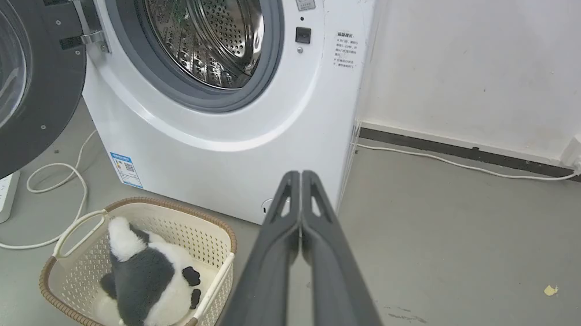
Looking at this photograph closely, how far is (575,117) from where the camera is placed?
0.782 meters

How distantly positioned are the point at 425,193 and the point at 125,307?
2.588 ft

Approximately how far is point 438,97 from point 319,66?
0.632 m

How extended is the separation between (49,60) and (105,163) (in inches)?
19.48

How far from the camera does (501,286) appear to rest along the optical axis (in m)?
0.608

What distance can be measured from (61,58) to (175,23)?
224mm

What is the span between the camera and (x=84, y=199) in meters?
0.781

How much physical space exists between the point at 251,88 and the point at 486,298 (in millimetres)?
650

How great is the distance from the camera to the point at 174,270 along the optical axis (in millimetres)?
495

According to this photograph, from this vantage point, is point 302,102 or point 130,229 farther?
point 130,229

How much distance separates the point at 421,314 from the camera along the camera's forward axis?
0.562 meters

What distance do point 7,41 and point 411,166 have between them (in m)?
0.993

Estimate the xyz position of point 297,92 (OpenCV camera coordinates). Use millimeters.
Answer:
(12, -117, 465)

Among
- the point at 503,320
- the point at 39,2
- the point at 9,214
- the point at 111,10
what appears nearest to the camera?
the point at 39,2

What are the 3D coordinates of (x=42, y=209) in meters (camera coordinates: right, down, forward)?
(-0.667, 0.125, 0.752)

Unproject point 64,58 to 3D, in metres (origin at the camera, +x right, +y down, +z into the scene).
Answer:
(-0.400, -0.187, 0.495)

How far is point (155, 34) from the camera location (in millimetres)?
579

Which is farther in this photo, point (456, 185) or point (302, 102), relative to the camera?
point (456, 185)

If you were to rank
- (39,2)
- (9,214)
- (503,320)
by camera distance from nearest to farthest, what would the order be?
(39,2) → (503,320) → (9,214)

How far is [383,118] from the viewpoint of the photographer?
981 mm

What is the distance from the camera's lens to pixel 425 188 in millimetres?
857

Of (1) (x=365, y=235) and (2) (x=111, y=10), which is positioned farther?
(1) (x=365, y=235)

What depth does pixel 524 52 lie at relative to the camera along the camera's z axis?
73.6 centimetres
